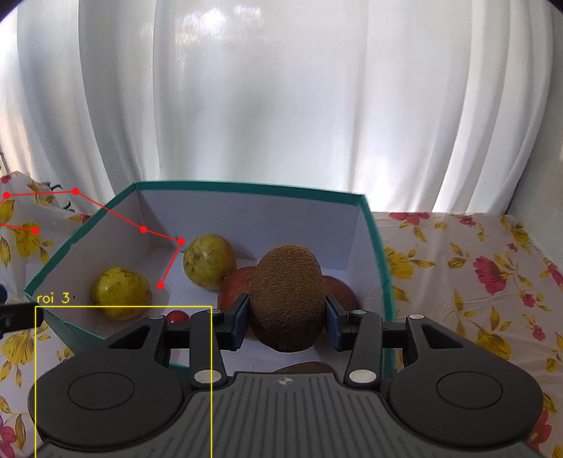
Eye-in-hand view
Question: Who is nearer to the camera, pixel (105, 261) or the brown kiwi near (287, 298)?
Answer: The brown kiwi near (287, 298).

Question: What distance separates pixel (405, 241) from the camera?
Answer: Approx. 0.386 m.

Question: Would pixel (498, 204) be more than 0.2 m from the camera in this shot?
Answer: Yes.

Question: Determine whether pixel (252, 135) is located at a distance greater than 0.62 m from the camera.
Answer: No.

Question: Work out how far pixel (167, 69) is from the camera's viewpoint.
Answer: Approx. 0.282 m.

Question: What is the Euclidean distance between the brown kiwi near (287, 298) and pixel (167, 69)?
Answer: Approx. 0.351 m.

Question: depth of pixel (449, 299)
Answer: Approx. 0.285 m.

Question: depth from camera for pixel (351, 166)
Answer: Approx. 0.411 m.

